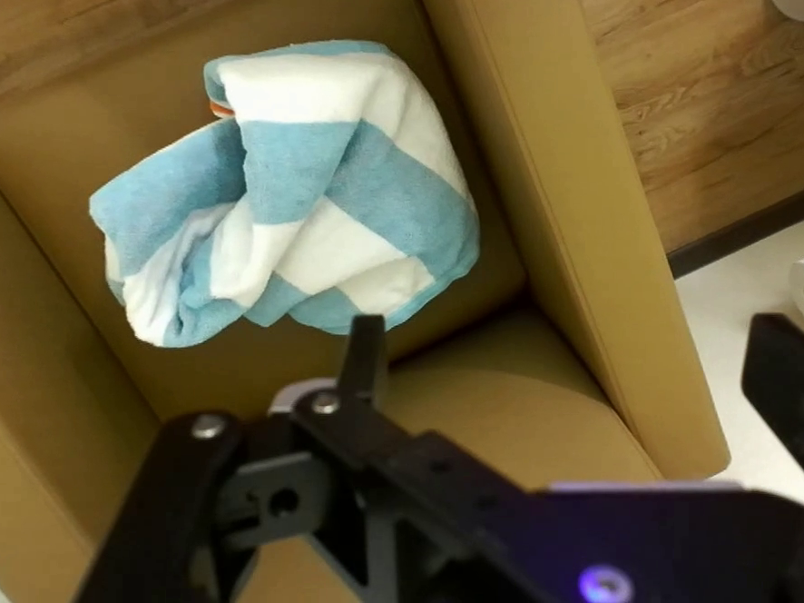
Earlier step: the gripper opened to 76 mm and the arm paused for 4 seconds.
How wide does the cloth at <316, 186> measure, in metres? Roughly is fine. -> 0.39
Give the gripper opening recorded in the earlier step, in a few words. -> 76 mm
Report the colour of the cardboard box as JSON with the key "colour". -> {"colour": "brown"}
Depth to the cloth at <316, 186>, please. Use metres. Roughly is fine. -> 0.66
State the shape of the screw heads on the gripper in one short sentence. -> The screw heads are round.
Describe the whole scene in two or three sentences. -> A crumpled blue and white striped towel lies inside an open cardboard box. Black gripper parts with metal screws reach in from the bottom of the view. Wood-grain surfaces and a pale area can be seen outside the box.
